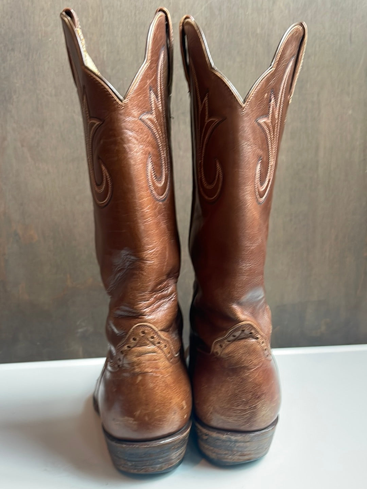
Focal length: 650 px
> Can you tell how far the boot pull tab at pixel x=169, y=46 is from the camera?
0.499 m
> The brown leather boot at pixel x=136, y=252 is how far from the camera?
0.489 m
